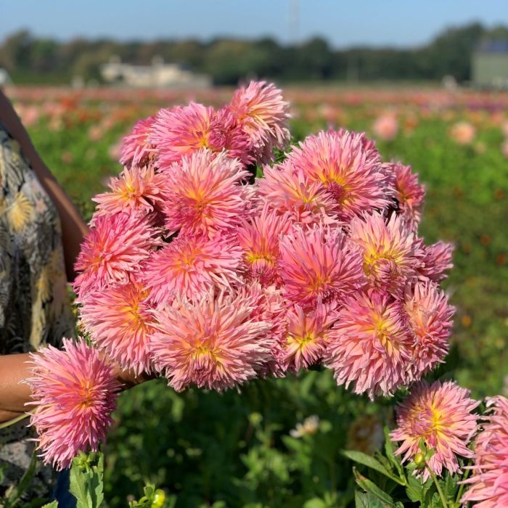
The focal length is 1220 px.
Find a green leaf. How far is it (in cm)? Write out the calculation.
Position in the image: (392, 452)
Edges: (384, 425), (401, 477)
Span in pixels = sqrt((401 - 384)^2 + (477 - 425)^2) = 55 px
Actual span ≈ 8.1 cm
Depth = focal length * actual span / span in pixels = 1220 * 8.1 / 55 = 179.7 cm
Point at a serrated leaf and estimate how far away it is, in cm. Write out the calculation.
Position in the image: (367, 461)
Edges: (342, 450), (392, 474)
Span in pixels = sqrt((392 - 342)^2 + (474 - 450)^2) = 55 px
Actual span ≈ 8.5 cm
Depth = focal length * actual span / span in pixels = 1220 * 8.5 / 55 = 188.5 cm
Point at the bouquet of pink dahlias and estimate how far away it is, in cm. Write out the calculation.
Position in the image: (261, 253)
Edges: (93, 221), (444, 294)
Span in pixels = sqrt((444 - 93)^2 + (294 - 221)^2) = 359 px
Actual span ≈ 47.5 cm
Depth = focal length * actual span / span in pixels = 1220 * 47.5 / 359 = 161.4 cm
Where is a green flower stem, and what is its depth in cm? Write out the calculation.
Position in the image: (461, 487)
Edges: (456, 505), (467, 469)
Span in pixels = sqrt((467 - 456)^2 + (505 - 469)^2) = 38 px
Actual span ≈ 5.2 cm
Depth = focal length * actual span / span in pixels = 1220 * 5.2 / 38 = 166.9 cm
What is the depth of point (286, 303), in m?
1.606
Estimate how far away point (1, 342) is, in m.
2.135
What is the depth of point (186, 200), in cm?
162.0
